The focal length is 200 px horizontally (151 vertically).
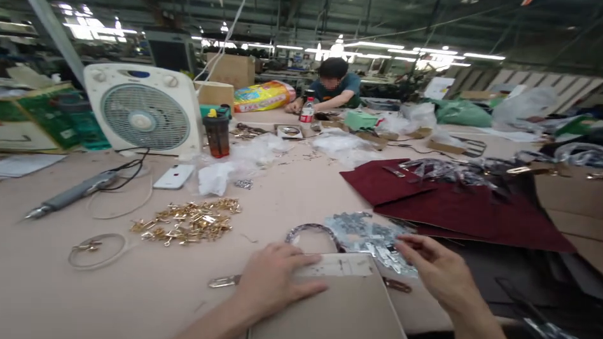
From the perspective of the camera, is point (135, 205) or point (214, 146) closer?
point (135, 205)

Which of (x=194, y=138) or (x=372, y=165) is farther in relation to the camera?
(x=372, y=165)

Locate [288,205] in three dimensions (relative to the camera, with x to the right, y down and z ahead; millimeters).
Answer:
(-37, 128, 537)

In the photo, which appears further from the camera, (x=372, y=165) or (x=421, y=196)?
(x=372, y=165)

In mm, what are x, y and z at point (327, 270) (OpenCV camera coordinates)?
(44, 240, 360)

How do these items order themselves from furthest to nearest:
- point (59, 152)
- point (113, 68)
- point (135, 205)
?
1. point (59, 152)
2. point (113, 68)
3. point (135, 205)

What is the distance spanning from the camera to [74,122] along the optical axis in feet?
2.030

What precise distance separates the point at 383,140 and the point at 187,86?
3.004 ft

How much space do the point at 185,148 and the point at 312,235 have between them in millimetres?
563

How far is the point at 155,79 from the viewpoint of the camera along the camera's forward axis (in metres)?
0.517

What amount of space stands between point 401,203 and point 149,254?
0.617 m

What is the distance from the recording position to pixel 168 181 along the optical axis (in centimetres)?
54.9

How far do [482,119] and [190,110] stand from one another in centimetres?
210.4

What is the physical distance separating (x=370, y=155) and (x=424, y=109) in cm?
90.8

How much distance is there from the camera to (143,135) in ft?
2.036

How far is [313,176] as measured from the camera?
0.693 metres

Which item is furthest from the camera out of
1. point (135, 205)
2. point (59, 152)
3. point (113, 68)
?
point (59, 152)

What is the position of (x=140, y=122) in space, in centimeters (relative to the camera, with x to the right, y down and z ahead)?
(-49.6, -19.4, 55.9)

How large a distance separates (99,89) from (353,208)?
0.865m

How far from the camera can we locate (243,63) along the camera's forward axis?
180.9 cm

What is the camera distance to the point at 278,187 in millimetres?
600

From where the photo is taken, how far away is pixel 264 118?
130.6cm

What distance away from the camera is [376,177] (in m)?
0.696
